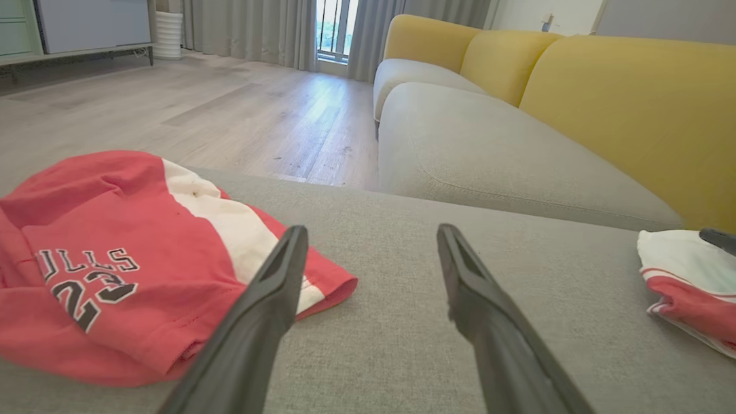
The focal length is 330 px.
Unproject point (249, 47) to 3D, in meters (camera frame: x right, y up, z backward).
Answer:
(-1.202, 1.627, -3.356)

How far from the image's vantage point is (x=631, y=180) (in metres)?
0.729

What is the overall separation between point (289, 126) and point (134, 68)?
4.683 feet

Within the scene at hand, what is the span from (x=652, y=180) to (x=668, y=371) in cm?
73.9

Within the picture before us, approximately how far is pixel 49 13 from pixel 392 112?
1.777 m

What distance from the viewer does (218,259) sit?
0.654ft

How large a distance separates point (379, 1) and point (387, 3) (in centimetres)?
8.0

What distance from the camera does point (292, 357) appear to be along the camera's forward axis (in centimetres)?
18.1

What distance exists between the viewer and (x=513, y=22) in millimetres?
2511

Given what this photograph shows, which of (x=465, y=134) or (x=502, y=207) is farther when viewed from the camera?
(x=465, y=134)

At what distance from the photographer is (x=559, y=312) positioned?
0.242 m

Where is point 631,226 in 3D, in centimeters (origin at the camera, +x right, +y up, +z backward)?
(48.5, -3.6, -59.5)

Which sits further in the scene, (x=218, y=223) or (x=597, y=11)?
(x=597, y=11)

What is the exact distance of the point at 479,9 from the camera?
10.371 feet

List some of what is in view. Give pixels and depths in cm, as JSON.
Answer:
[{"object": "wooden floor", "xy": [173, 106], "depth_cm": 170.1}, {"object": "yellow backrest", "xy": [656, 119], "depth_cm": 77.8}, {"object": "low cabinet", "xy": [37, 24], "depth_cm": 149.2}]

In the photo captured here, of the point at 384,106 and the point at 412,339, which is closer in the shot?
the point at 412,339

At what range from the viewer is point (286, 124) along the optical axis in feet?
5.740

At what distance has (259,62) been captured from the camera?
337.3cm
